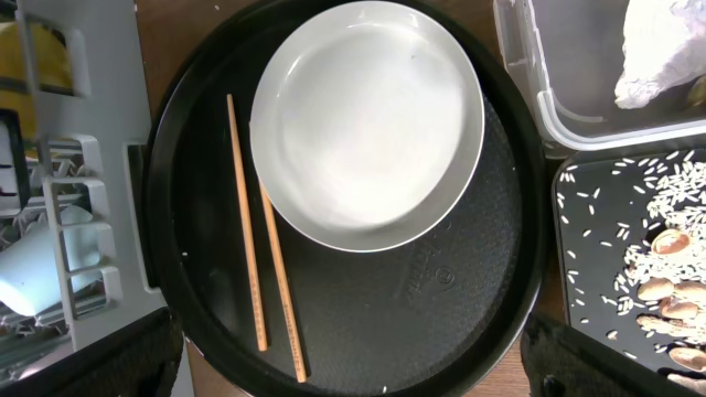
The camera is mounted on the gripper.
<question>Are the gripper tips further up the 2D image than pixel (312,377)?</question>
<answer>yes</answer>
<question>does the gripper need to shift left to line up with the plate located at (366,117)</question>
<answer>no</answer>
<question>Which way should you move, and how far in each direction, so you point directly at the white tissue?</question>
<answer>right: 17.7 centimetres and up: 7.8 centimetres</answer>
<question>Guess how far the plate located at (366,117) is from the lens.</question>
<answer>approximately 29.1 centimetres</answer>
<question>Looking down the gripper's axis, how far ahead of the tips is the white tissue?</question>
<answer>approximately 15.3 centimetres</answer>
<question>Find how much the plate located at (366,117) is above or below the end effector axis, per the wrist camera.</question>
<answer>up: 1.0 centimetres</answer>
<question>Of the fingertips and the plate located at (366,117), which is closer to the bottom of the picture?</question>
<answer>the fingertips</answer>
